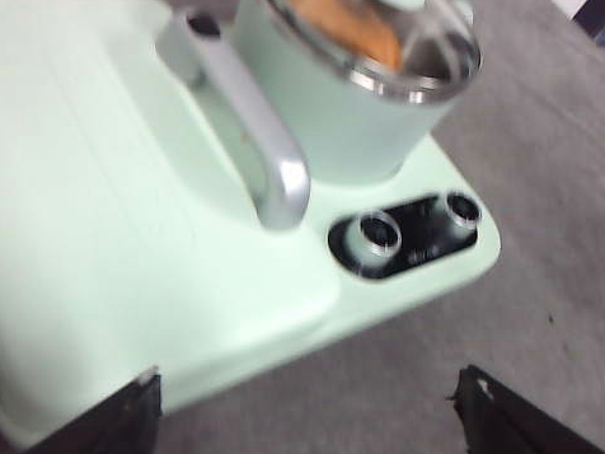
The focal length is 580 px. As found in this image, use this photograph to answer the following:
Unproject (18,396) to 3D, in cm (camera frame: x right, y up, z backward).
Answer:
(-10.8, -6.5, -22.1)

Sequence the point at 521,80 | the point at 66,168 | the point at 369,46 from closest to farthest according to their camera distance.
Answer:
the point at 66,168
the point at 369,46
the point at 521,80

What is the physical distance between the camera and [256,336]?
0.269 metres

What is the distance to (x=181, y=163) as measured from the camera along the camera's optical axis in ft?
1.021

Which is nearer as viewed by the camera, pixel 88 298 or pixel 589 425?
pixel 88 298

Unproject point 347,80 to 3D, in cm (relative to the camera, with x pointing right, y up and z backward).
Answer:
(2.6, 8.3, -33.1)

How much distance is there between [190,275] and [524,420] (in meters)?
0.200

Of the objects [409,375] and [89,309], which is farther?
[409,375]

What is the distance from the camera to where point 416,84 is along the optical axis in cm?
33.5

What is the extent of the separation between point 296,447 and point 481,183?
33.6cm

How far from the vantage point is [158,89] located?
0.340 metres

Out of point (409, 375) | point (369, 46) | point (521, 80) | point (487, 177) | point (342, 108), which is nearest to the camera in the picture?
point (342, 108)

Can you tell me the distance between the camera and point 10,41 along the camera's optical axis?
0.318 meters

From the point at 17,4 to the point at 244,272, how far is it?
0.683 feet

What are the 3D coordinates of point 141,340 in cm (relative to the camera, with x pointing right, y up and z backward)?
(-6.8, -4.8, -24.4)

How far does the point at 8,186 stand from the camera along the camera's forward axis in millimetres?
263

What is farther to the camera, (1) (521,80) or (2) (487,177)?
(1) (521,80)

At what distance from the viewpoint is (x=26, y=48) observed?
0.319 meters

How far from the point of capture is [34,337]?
0.749ft

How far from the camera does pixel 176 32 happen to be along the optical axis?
0.333 m

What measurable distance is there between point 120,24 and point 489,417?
0.340 metres

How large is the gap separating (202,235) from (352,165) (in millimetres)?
132

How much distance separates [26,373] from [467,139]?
0.491 metres
